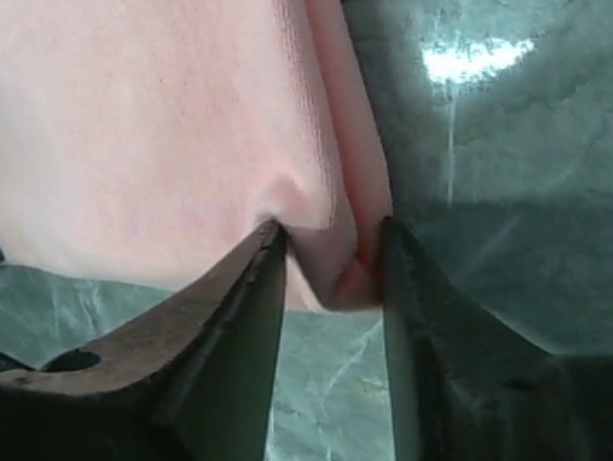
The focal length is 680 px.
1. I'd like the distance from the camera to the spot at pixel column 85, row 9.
Roughly 164mm.
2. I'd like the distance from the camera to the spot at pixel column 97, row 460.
Roughly 55mm.
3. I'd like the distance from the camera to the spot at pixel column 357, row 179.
Roughly 137mm.
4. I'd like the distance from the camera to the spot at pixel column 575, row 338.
Roughly 131mm.
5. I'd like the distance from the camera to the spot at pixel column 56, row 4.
Roughly 172mm.
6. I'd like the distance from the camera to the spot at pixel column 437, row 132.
Roughly 129mm.
